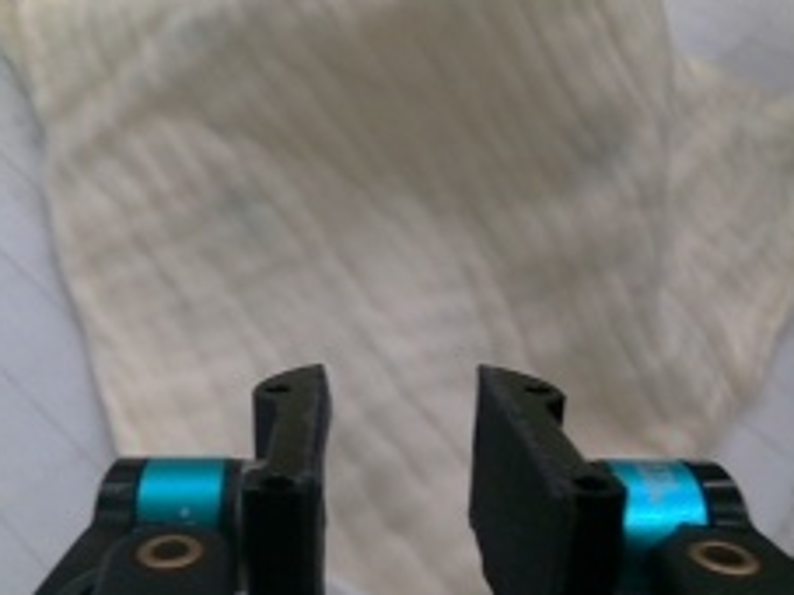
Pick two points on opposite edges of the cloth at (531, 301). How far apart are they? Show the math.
Real size ≈ 19.5 cm
Edge pixels: (75, 301), (792, 301)
Apparent size = 792 - 75 = 717 px
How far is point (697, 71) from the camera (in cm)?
27.7
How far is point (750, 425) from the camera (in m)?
0.187
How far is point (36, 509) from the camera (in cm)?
14.8
